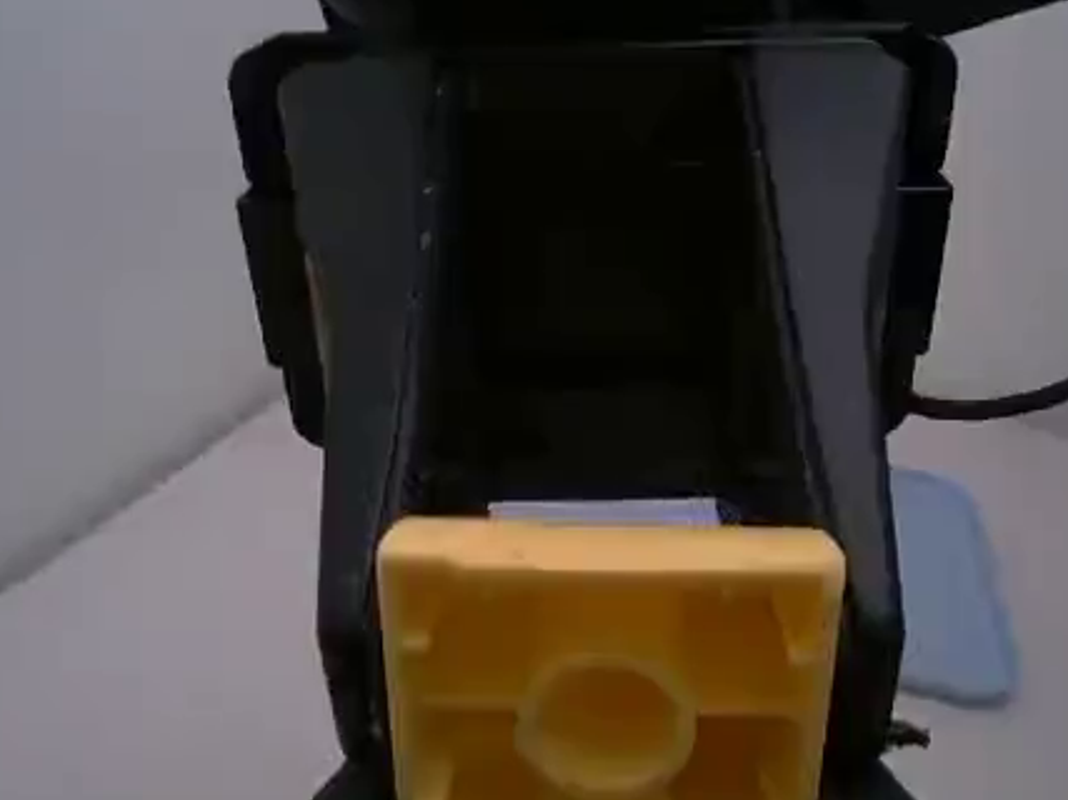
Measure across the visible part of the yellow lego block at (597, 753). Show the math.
True span ≈ 3.1 cm
Edge pixels: (393, 753), (821, 753)
Apparent span = 821 - 393 = 428 px
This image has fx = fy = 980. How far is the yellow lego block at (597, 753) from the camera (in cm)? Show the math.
Depth = focal length · true span / apparent span = 980 · 3.1 / 428 = 7.1 cm
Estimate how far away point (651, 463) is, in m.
0.143
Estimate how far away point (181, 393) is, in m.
0.671
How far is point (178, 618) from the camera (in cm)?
52.1
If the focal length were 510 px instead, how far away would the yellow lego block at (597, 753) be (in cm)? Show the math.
Depth = focal length · true span / apparent span = 510 · 3.1 / 428 = 3.7 cm
